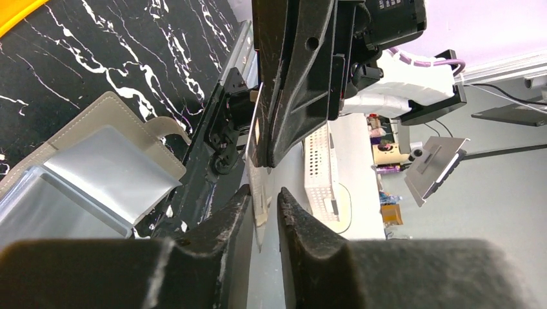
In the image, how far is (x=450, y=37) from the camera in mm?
639

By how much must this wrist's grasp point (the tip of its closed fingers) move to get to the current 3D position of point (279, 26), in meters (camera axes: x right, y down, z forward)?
(0.010, -0.102, 0.030)

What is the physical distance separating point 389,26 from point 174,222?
305mm

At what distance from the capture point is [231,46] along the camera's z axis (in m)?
0.554

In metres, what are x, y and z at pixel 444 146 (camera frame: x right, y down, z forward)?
(0.479, -0.029, 0.752)

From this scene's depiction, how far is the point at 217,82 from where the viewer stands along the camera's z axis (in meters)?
0.472

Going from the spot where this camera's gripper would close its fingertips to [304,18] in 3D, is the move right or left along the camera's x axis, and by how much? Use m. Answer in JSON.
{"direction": "right", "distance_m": 0.025}

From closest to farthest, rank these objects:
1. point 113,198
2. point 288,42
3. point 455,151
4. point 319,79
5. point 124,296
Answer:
point 124,296 → point 288,42 → point 319,79 → point 113,198 → point 455,151

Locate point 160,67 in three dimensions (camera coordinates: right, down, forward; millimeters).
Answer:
(-135, -111, 345)

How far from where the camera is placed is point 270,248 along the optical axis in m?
0.564

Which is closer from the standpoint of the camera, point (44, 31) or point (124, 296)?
point (124, 296)

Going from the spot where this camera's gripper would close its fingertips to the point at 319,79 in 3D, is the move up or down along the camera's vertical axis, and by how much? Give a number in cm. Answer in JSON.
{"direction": "up", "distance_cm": 7.5}

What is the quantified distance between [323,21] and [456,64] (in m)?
0.381

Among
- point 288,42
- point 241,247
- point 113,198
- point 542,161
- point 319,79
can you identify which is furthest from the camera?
point 542,161

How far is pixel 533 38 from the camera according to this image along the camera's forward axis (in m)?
0.617

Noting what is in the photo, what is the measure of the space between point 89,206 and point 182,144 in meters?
0.156

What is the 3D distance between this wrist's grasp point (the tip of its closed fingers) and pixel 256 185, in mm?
6

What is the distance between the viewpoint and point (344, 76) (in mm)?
212

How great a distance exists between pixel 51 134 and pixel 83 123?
3.6 centimetres

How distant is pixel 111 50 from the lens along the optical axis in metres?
0.282

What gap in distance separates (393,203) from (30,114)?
2.686 meters

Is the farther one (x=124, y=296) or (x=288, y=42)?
(x=288, y=42)

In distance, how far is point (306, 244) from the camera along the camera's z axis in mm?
70

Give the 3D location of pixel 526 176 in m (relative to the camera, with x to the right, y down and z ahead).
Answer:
(2.258, 0.166, 2.413)

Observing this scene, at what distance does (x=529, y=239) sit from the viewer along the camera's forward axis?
2215mm

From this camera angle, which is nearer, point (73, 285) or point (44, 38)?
point (73, 285)

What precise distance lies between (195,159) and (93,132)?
175 millimetres
